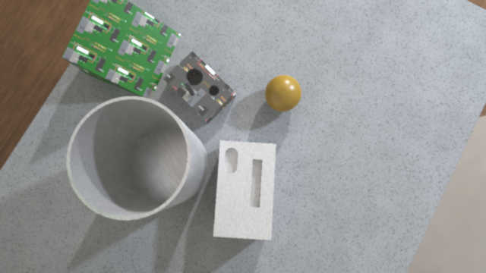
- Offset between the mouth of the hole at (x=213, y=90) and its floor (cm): 1.3 centimetres
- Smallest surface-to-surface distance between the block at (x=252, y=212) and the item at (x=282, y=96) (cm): 6.1 centimetres
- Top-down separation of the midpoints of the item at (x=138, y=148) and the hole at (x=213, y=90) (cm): 14.5 centimetres
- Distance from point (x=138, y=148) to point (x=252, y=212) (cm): 22.9 centimetres
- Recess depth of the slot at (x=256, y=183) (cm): 1.3 centimetres
